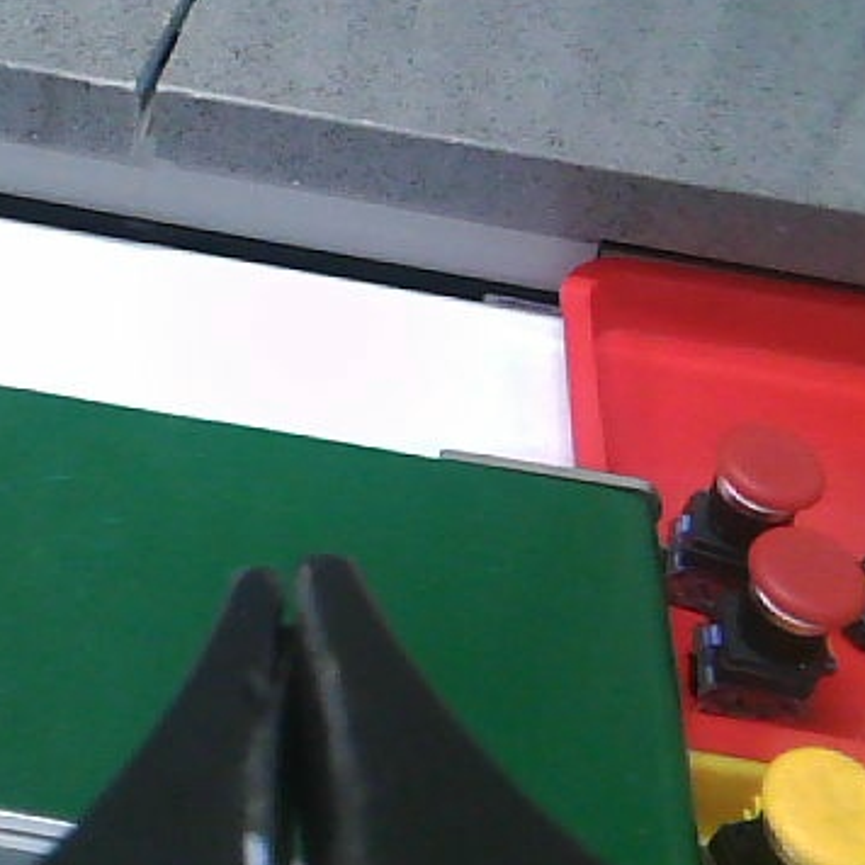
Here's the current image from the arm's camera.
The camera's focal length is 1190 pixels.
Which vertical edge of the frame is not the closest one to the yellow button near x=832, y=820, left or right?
Left
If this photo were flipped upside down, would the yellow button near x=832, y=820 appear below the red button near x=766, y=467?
No
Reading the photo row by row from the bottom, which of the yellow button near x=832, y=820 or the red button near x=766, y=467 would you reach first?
The yellow button
